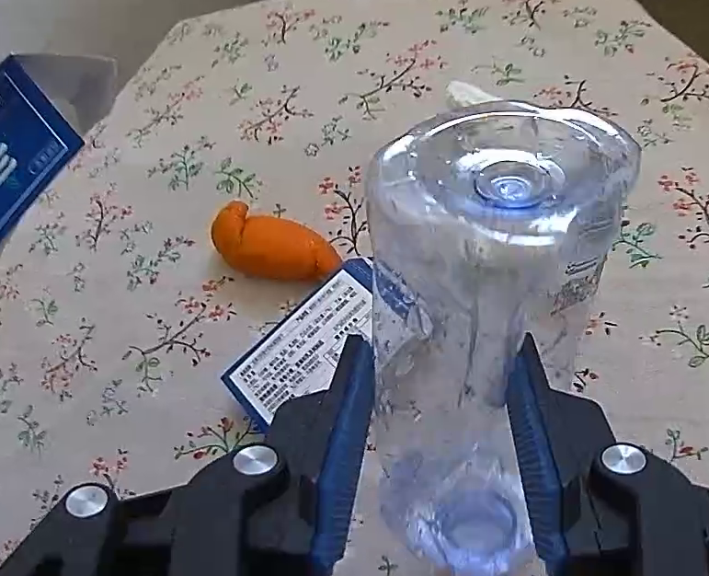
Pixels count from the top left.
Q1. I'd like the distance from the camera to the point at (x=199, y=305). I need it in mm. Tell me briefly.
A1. The point at (x=199, y=305) sits 326 mm from the camera.

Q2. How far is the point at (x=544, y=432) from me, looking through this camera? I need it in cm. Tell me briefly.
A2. The depth of the point at (x=544, y=432) is 9 cm.

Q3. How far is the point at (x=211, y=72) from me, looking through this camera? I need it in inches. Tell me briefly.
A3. In camera coordinates, the point at (x=211, y=72) has a depth of 17 in.

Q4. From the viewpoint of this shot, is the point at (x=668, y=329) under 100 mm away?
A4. no

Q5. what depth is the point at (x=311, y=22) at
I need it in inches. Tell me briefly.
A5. In camera coordinates, the point at (x=311, y=22) has a depth of 17 in.

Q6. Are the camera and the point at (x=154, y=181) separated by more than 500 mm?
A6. no

